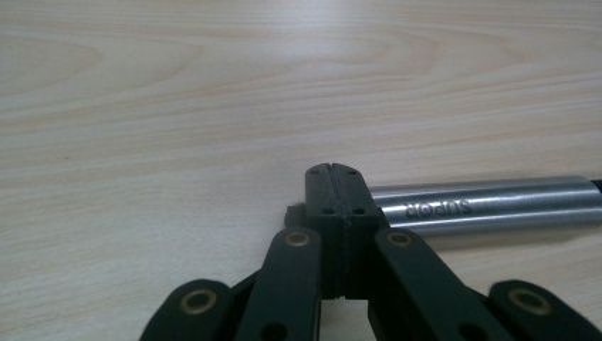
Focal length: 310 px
From the viewpoint of this photo, the spot at (68, 206) is 11 cm away.
The picture puts the spot at (359, 183) at a depth of 9 cm.
Checking the spot at (577, 95) against the spot at (365, 104), the farther from the camera turns out to be the spot at (577, 95).
The spot at (273, 220) lies at roughly 12 cm from the camera.
The camera is separated from the spot at (528, 76) by 18 cm.
Straight-line distance, the spot at (273, 220) to the spot at (359, 183): 4 cm.
From the lens, the spot at (146, 63) is about 14 cm away.
